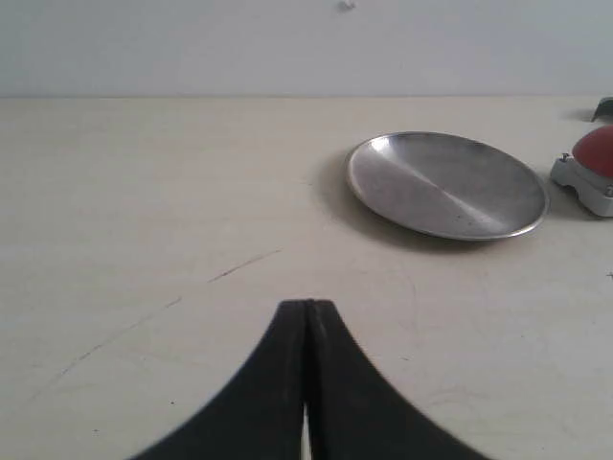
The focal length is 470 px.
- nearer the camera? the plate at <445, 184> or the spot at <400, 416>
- The spot at <400, 416>
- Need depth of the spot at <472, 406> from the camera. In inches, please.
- 11.4 in
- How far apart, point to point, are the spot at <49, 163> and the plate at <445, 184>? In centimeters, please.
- 41.5 cm
